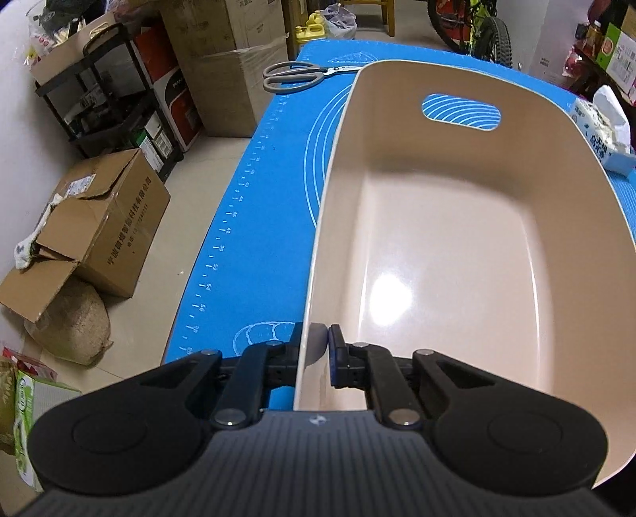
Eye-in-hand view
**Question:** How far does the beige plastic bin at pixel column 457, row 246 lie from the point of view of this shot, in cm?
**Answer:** approx. 25.5 cm

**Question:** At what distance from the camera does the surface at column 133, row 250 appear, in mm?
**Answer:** approx. 761 mm

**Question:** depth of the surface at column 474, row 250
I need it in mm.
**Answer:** approx. 251 mm

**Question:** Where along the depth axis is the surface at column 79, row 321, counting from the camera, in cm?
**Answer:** approx. 60.3 cm

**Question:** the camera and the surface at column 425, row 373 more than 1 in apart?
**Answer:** yep

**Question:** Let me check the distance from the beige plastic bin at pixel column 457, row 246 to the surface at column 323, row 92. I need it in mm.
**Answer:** approx. 299 mm

